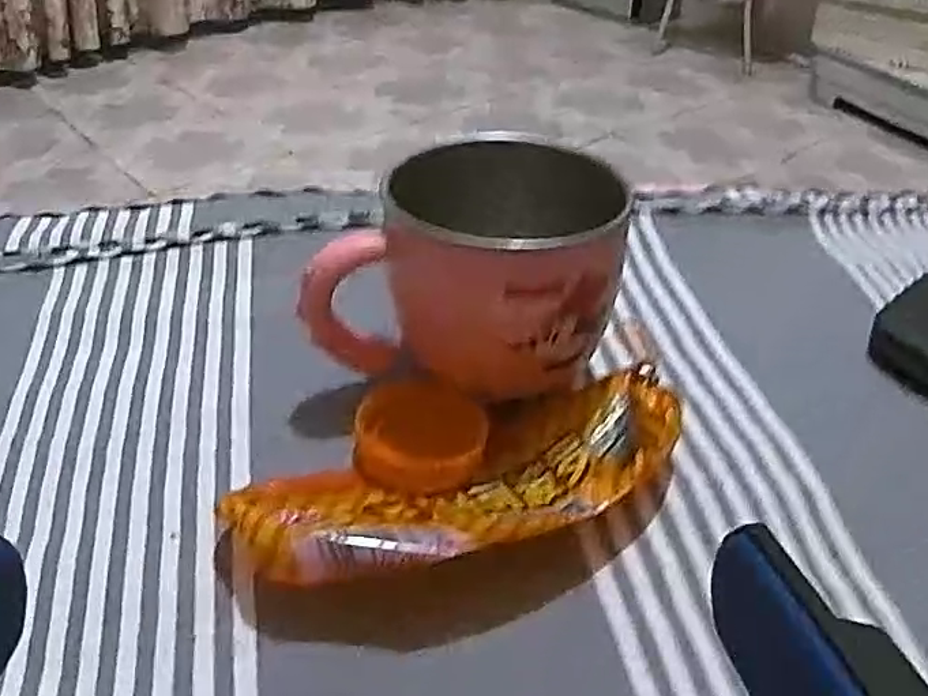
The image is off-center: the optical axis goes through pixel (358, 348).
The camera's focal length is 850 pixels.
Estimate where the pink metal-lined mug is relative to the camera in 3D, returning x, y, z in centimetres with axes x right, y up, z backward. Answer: [4.8, 0.8, -23.0]
